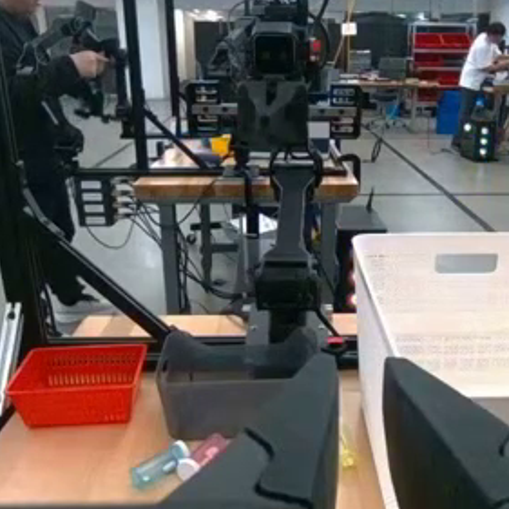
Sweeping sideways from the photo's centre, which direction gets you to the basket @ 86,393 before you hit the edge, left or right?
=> left
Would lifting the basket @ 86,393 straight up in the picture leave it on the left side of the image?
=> yes
